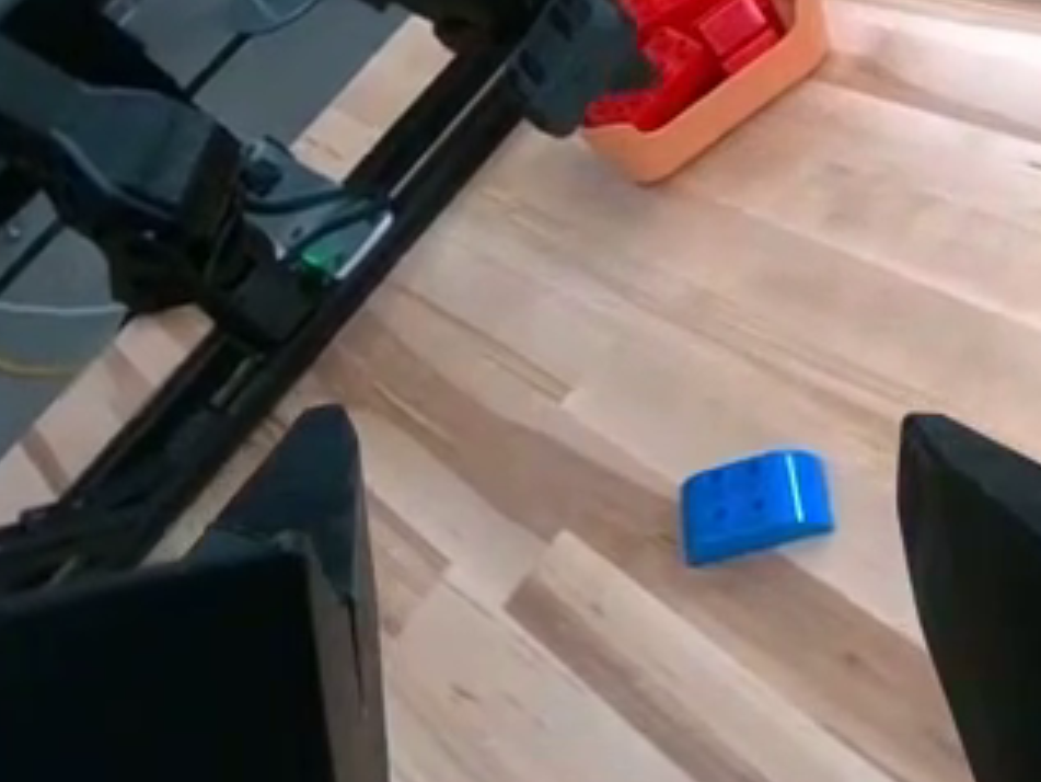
Would the blue block go between two walls 17mm apart? Answer yes or no.
Answer: no
The blue block is how far from the camera?
Answer: around 425mm
Estimate how far from the lens the orange tray is.
Answer: around 558mm
What's the 3D distance the blue block at (756, 504) to the orange tray at (697, 44)?
Answer: around 251mm
Please, the length of the blue block?
Answer: around 61mm
